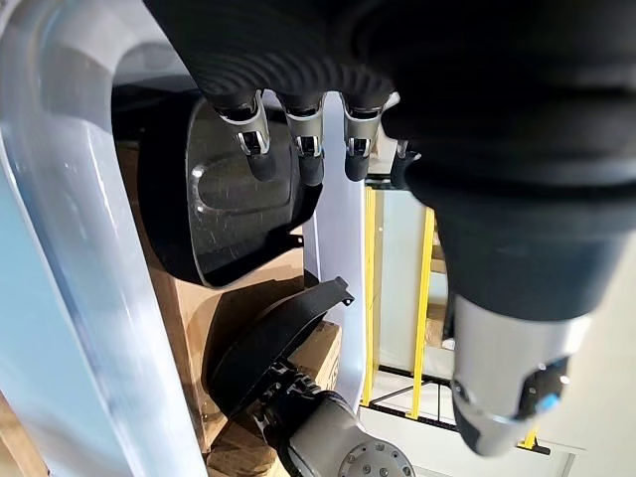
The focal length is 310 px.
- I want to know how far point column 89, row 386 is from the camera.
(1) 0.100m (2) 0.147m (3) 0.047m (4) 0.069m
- (2)
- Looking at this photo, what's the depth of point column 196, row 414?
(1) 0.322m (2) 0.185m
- (1)
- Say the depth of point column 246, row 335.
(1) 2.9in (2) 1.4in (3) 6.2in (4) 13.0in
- (4)
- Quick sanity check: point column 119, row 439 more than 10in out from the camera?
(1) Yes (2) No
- (2)
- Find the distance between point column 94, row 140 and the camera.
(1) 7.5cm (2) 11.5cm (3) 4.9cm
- (2)
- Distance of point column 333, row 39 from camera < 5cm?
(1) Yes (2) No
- (2)
